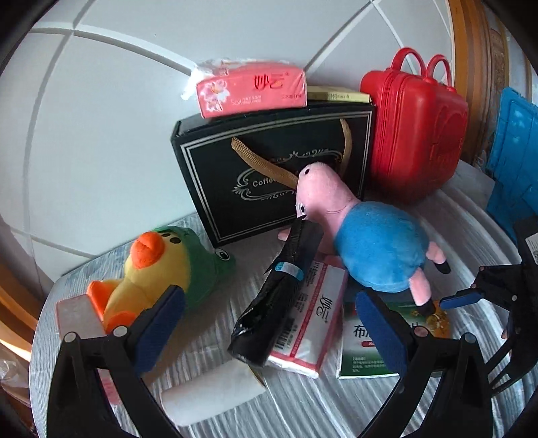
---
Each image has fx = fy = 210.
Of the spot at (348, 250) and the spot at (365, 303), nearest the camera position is the spot at (365, 303).
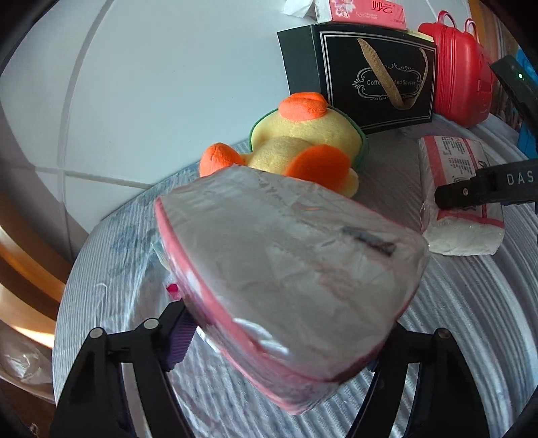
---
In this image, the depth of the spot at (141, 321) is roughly 16.3 centimetres.
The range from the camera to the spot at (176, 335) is 7.3 centimetres.
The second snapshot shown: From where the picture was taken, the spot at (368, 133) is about 27.7 centimetres away.
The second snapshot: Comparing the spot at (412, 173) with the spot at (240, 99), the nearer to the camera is the spot at (412, 173).
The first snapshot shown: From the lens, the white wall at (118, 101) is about 20.7 centimetres away.
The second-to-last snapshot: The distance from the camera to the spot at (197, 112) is 27.2 centimetres.
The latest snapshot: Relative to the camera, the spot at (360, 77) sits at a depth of 20.3 centimetres.
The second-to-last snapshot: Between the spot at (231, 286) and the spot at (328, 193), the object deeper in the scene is the spot at (231, 286).
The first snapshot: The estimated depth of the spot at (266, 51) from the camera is 25.3 centimetres.
